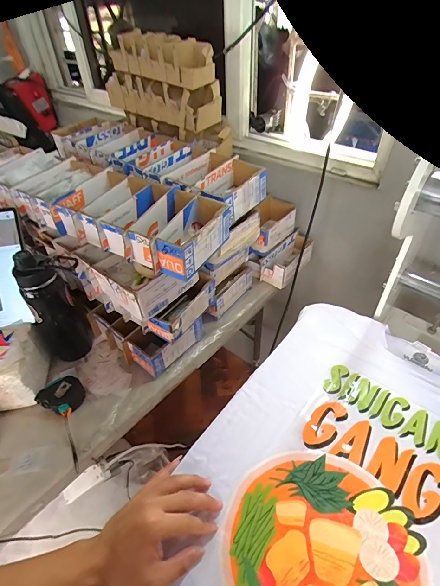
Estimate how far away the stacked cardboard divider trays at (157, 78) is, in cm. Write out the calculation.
Edge pixels: (105, 84), (220, 85)
True size ≈ 29.6 cm
Size in pixels = √((220 − 105)² + (85 − 84)²) = 115 px
Focal length ≈ 340 px
Depth = focal length × true size / size in pixels = 340 × 29.6 / 115 = 87.5 cm
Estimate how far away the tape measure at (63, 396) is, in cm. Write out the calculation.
Edge pixels: (43, 407), (80, 381)
True size ≈ 9.1 cm
Size in pixels = √((80 − 43)² + (407 − 381)²) = 45 px
Depth = focal length × true size / size in pixels = 340 × 9.1 / 45 = 68.8 cm
